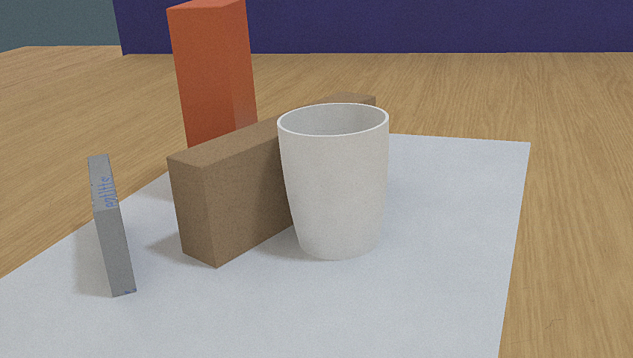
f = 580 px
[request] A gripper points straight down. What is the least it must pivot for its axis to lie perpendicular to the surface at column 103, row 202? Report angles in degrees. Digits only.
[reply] 0
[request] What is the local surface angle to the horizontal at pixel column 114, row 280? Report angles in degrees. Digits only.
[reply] 90
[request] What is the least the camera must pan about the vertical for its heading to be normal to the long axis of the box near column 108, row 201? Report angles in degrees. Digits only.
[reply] 68
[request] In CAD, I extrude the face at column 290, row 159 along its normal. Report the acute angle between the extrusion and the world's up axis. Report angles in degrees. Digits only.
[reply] 88
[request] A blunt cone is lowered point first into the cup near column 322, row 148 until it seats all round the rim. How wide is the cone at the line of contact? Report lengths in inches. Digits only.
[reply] 2.5
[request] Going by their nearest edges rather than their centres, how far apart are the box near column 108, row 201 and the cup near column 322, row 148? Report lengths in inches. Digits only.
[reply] 3.9
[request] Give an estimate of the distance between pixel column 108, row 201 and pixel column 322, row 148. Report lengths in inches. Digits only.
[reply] 4.9
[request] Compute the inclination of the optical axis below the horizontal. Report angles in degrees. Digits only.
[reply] 23
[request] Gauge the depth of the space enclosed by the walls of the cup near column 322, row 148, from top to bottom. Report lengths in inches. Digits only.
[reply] 3.1
